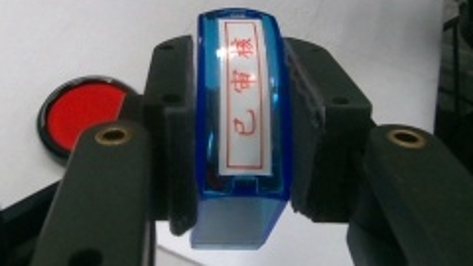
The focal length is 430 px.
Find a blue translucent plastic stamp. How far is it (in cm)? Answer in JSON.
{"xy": [243, 109], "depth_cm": 10.1}
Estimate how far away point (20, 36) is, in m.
0.332
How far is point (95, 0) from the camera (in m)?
0.364
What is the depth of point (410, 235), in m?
0.062
